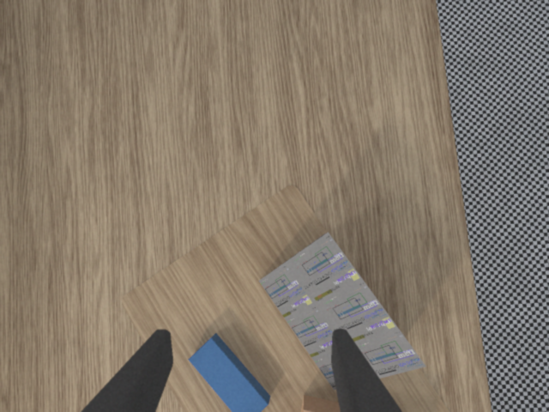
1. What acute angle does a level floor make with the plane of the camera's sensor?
7°.
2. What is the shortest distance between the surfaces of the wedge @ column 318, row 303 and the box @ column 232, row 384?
6.4 centimeters.
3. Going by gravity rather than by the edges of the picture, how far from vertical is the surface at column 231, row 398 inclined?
90°.
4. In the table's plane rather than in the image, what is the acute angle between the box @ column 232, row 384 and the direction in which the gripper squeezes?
47°.
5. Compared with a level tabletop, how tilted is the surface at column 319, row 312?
42°.
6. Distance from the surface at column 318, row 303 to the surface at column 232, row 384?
13.5 centimeters.
